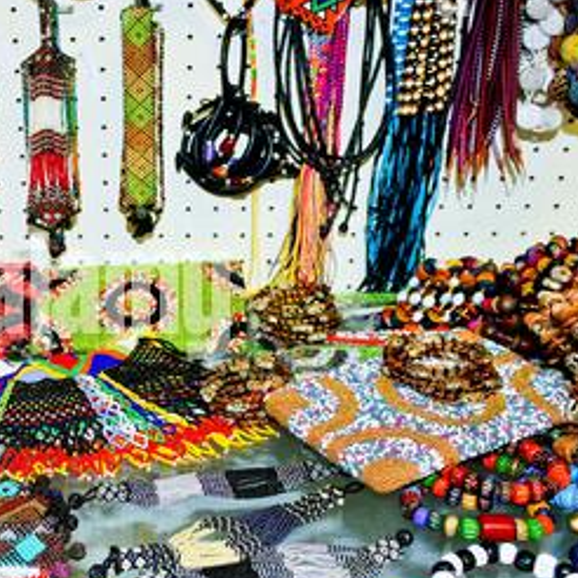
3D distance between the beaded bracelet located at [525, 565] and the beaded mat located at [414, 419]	4.6 inches
